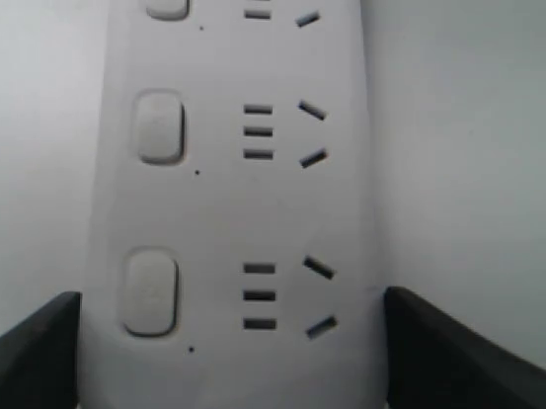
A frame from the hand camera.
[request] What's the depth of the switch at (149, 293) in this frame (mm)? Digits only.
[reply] 105
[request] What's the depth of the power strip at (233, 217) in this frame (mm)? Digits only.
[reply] 112
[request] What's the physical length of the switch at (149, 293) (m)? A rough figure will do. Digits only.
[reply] 0.02
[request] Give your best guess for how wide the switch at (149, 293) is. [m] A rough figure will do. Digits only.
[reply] 0.01
